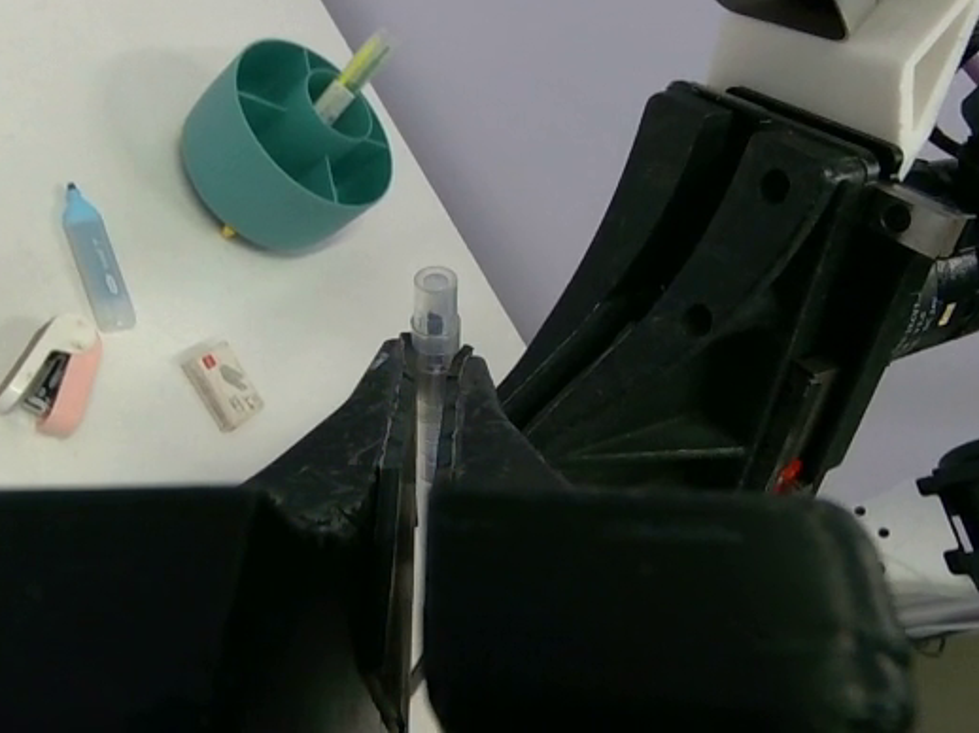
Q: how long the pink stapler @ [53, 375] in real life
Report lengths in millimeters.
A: Looks like 58 mm.
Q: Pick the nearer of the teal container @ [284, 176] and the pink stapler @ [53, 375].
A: That's the pink stapler.
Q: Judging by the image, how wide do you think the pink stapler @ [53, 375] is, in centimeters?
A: 4.0 cm, roughly.
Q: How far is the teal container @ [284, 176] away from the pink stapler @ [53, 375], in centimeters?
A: About 19.0 cm, straight-line.
